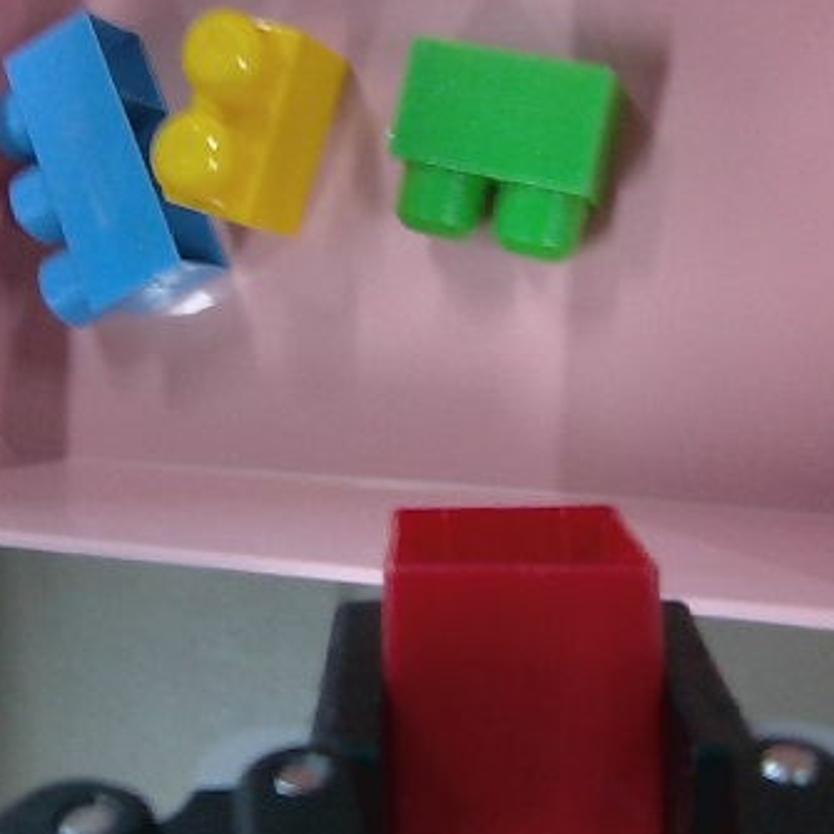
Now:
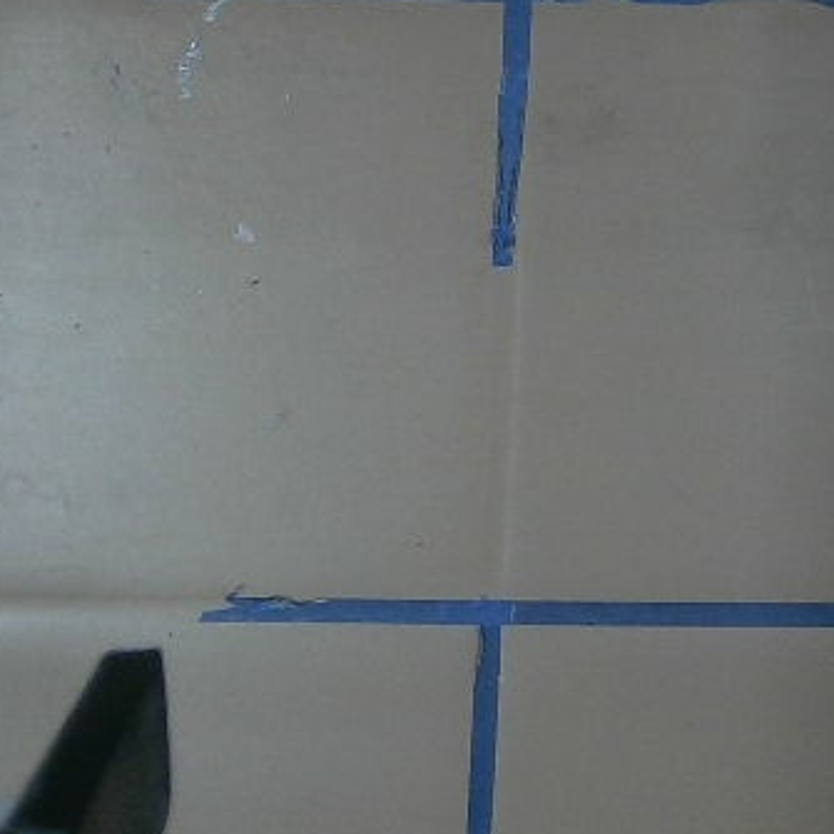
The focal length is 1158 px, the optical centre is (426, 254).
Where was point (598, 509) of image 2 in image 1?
out of view
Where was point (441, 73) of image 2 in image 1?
out of view
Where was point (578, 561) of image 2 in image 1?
out of view
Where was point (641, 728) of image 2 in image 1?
out of view
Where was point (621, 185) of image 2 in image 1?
out of view
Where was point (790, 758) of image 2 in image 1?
out of view
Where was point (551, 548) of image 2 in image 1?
out of view
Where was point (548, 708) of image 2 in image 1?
out of view
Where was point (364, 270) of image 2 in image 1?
out of view
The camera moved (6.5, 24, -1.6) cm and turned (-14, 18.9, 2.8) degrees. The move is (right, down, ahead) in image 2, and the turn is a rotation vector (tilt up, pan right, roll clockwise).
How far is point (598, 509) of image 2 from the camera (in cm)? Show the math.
Same point in image 1: out of view, so can't triangulate
Estimated depth ≈ 45.1 cm
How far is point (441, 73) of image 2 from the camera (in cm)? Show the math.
Same point in image 1: out of view, so can't triangulate
Estimated depth ≈ 42.1 cm
